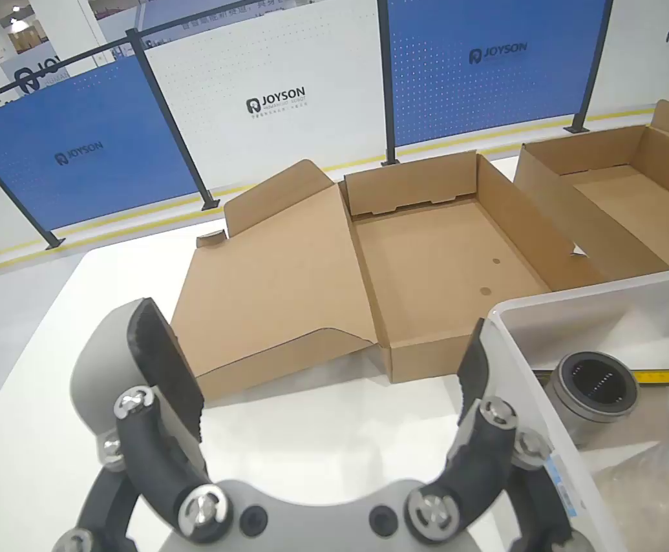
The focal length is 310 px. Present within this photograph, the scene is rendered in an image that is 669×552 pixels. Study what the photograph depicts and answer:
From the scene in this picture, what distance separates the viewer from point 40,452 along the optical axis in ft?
0.980

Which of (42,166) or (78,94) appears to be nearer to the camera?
(78,94)

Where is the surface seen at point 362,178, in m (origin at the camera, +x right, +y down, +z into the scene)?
(0.043, -0.150, 0.493)

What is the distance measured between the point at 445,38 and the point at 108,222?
9.713 feet

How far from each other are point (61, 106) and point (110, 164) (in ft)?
1.473

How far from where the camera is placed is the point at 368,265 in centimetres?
43.5

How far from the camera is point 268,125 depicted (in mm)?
2264

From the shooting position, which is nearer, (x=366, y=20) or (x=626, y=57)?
(x=366, y=20)

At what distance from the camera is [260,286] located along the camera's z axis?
0.392m

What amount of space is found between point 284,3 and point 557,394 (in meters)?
2.463

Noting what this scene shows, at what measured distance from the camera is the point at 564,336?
0.888ft

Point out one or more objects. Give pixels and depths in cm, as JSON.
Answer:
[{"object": "bearing", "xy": [593, 386], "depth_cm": 22.2}]

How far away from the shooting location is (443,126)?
7.954ft

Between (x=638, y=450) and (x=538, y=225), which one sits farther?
(x=538, y=225)

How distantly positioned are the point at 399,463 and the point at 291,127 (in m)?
2.417

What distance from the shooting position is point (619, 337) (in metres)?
0.287

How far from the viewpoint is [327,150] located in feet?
8.011

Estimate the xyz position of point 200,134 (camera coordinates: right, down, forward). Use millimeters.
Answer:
(-969, -1020, 2240)
